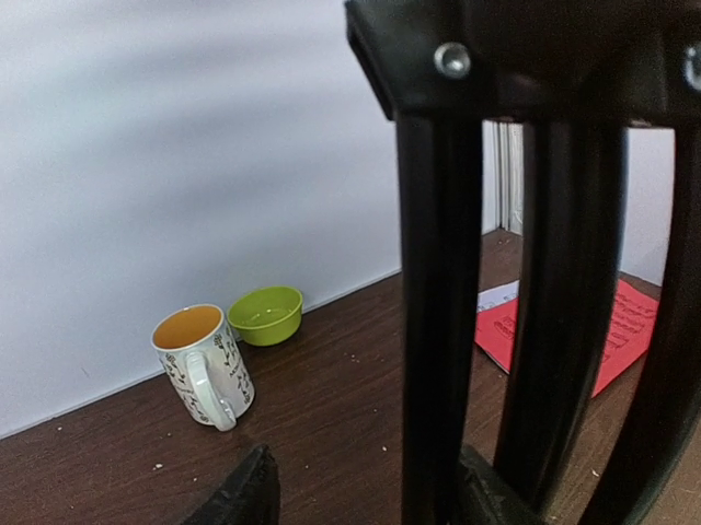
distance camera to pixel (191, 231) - 19.0 inches
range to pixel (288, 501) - 11.5 inches
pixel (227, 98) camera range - 17.7 inches
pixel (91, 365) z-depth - 17.5 inches
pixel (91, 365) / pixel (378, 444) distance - 17.3 inches
